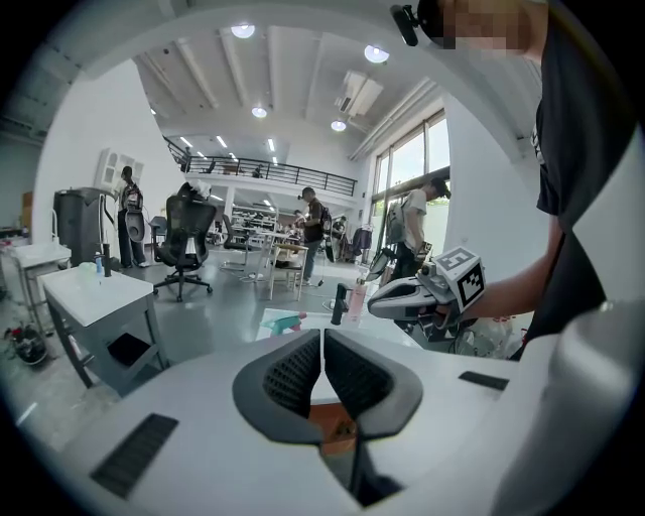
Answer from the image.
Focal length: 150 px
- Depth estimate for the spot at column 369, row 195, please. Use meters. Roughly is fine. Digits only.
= 5.6
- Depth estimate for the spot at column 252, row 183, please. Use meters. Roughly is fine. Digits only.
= 5.6
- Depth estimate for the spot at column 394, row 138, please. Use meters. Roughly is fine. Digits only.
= 4.1
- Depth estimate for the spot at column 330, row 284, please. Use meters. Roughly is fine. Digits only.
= 2.8
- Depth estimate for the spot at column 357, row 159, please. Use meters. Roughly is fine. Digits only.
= 6.2
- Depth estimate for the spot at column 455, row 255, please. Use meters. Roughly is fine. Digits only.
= 0.2
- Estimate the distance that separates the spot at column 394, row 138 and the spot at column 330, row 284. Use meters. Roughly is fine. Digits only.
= 5.2
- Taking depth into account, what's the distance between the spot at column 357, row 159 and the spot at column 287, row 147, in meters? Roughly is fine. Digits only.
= 3.2
